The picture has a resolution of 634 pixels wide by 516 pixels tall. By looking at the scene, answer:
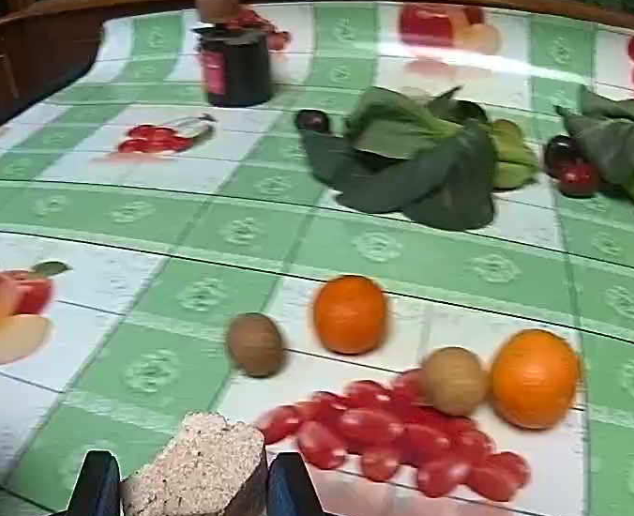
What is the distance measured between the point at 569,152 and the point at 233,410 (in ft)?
0.88

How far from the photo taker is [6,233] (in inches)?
11.77

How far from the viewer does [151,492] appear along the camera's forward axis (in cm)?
10.5

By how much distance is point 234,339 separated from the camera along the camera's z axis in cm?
20.4

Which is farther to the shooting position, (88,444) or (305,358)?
(305,358)

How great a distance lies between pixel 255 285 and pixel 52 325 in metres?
0.09

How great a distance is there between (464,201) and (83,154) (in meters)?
0.26

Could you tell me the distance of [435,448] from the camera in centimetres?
18.6

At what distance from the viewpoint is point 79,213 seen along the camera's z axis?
0.31 m

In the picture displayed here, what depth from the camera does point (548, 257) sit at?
0.918 ft

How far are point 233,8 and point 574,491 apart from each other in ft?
1.27

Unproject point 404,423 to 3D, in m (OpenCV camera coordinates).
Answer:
(0.032, 0.056, 0.195)

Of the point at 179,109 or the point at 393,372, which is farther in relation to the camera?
the point at 179,109

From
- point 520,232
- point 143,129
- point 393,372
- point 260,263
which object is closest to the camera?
point 393,372

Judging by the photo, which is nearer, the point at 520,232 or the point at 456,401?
the point at 456,401

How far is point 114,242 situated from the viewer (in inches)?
11.31

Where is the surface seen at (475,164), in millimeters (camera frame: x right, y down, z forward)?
(89, -52, 313)

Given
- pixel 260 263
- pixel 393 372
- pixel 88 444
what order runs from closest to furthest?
1. pixel 88 444
2. pixel 393 372
3. pixel 260 263

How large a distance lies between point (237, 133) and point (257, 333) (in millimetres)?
231

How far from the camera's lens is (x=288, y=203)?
0.32m

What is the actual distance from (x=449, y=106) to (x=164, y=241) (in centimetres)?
19.4

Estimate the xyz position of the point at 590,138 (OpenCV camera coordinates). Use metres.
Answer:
(0.174, -0.077, 0.330)

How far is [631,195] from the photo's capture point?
330mm
